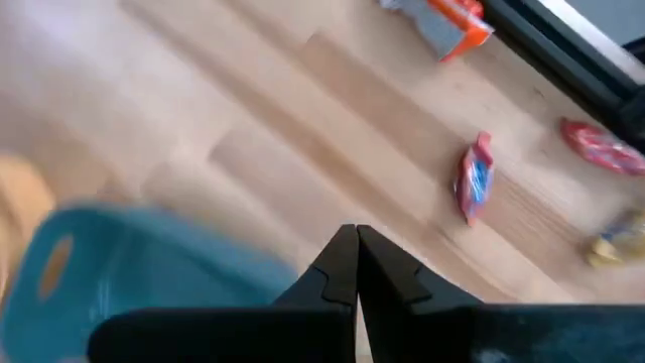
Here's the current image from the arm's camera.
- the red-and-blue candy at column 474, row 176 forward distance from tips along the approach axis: 0.102 meters
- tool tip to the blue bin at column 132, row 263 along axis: 0.093 meters
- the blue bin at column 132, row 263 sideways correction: 0.146 meters left
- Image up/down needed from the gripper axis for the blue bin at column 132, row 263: Down
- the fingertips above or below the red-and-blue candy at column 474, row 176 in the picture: Below
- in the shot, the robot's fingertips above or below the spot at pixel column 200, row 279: Above
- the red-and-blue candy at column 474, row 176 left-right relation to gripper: Right
